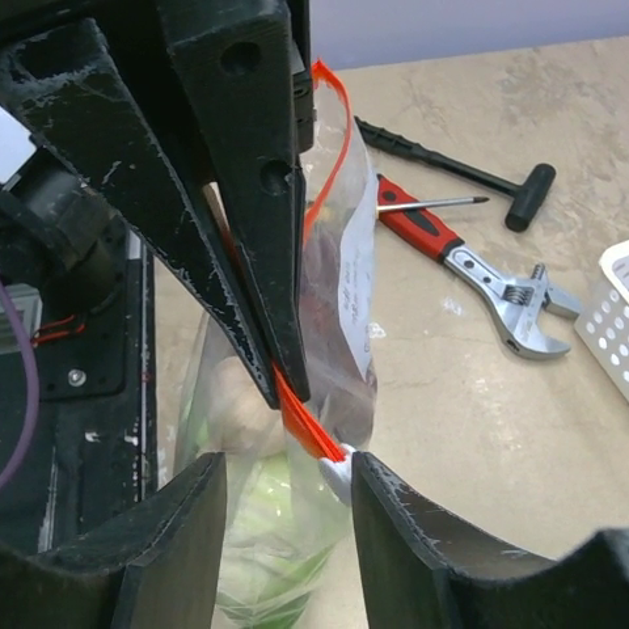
In the approach direction, what's the distance between the fingertips and the zipper at [300, 413]? Answer: 2.2 cm
Give the horizontal offset in the image from the fingertips to the zipper at [300, 413]. Answer: 0.4 cm to the right
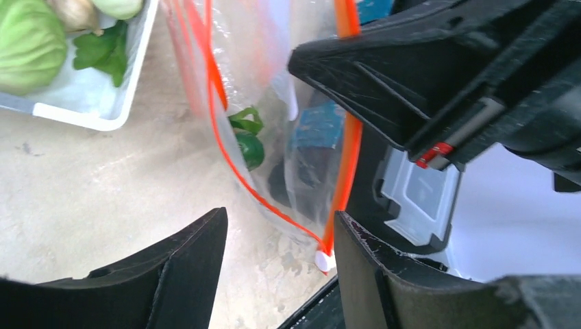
In the approach direction, what's the distance between the fingertips and the cabbage at [27, 41]? Answer: 15.3 cm
Give the horizontal offset in the image from the fingertips to the cabbage at [27, 41]. Answer: 21.0 cm to the left
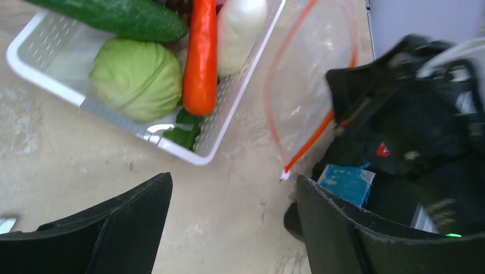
In the approach direction, what's the distance between the fingertips and the orange carrot at [200, 57]? Answer: 18.2 cm
Give the horizontal offset in the image from the fingertips to the orange carrot at [200, 57]. Answer: 4.6 cm to the left
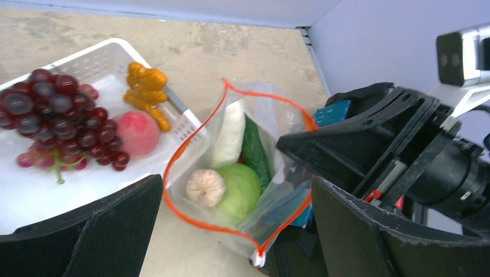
In the approach direction, what's the distance between the fingertips and the zip-top bag at [283, 202]? Answer: 4.6 cm
Give the horizontal offset in the image from the fingertips to the zip-top bag at [283, 202]. Answer: 4.4 cm to the right
